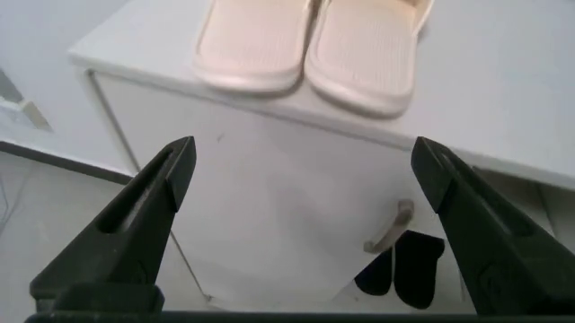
1. please estimate depth for the point at [191, 293]
Round it.
It's roughly 0.80 m from the lens.
